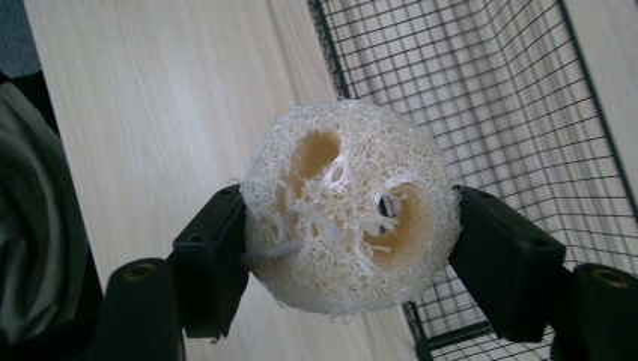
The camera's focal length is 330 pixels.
the surface at (169,115) farther than the surface at (486,282) by	21.1 cm.
distance camera to the surface at (404,145)	7.6 cm.
depth at the surface at (429,184)	7.5 cm.
measured depth of the surface at (249,136)	28.2 cm.
the surface at (491,298) distance from lens	7.3 cm.
